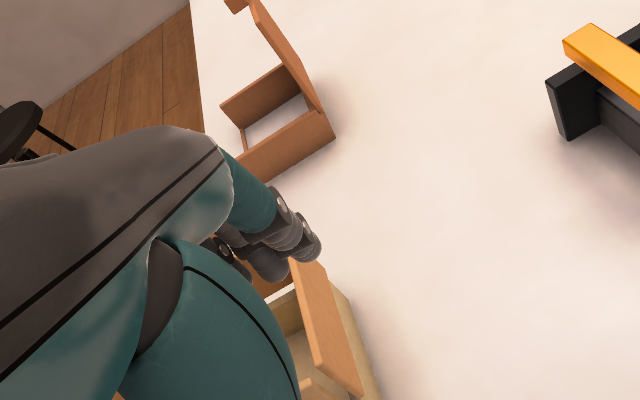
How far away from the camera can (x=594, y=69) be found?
356 mm

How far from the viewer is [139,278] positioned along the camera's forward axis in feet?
0.256

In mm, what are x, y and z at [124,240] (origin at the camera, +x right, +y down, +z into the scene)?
(-30, 6, 78)

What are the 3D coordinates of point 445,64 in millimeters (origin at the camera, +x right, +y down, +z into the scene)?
(143, -154, 586)

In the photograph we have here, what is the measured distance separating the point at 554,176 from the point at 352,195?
0.195 meters

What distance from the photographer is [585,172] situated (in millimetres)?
416

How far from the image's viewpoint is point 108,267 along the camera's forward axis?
0.072 metres

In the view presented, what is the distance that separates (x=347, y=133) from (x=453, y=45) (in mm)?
160

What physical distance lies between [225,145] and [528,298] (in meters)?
0.473

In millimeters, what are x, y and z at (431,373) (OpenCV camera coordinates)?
(83, 129, 383)

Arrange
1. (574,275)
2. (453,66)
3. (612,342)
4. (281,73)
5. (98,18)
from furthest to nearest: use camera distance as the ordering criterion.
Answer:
(98,18)
(281,73)
(453,66)
(574,275)
(612,342)

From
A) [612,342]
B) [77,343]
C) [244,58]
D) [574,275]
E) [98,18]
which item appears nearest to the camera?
[77,343]

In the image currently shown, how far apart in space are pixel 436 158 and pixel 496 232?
0.364ft

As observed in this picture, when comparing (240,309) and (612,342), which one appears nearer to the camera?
(240,309)

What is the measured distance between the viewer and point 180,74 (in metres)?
3.316

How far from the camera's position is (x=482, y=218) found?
440mm

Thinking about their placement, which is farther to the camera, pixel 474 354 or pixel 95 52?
pixel 95 52

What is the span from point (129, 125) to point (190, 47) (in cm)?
70.0

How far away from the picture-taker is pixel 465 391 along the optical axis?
36.3 cm

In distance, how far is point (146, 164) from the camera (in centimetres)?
9.9

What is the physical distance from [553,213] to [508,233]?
3.7cm

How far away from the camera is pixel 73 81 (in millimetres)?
4262

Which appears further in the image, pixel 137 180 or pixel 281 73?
pixel 281 73
